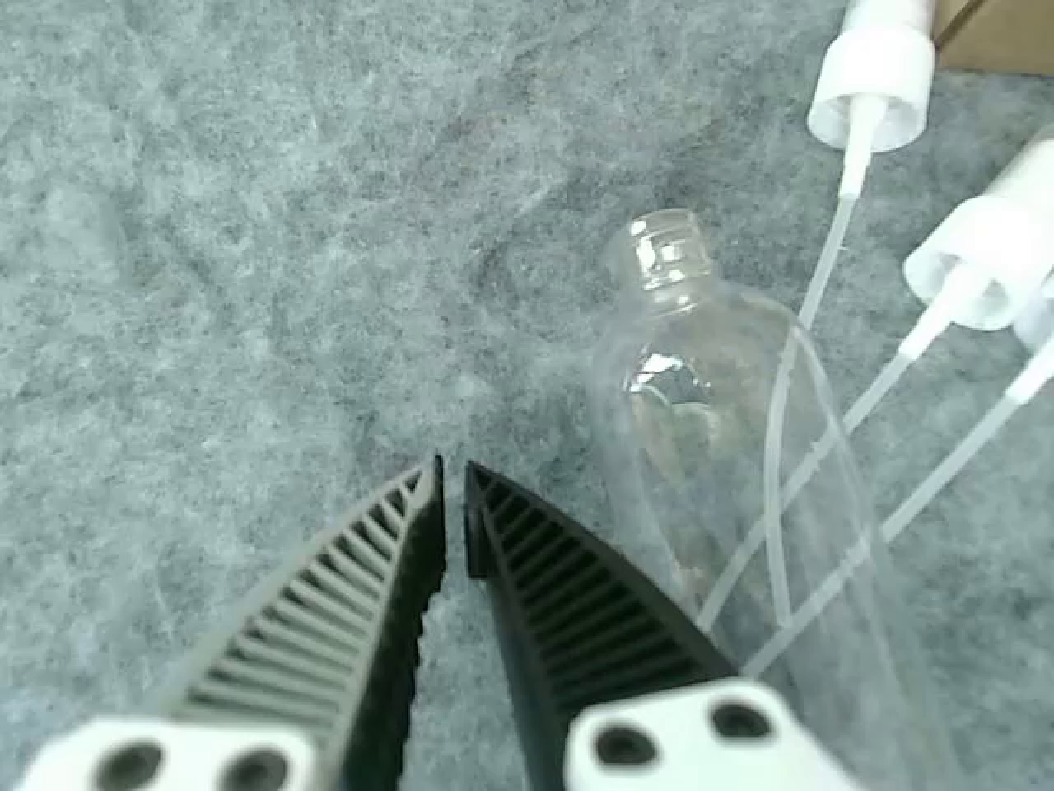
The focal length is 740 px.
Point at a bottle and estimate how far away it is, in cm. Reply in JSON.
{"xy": [697, 346], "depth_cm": 15.8}
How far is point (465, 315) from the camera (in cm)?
16.9
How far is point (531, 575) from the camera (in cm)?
10.6
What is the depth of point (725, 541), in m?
0.152
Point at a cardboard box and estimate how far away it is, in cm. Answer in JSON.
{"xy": [979, 33], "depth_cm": 16.0}
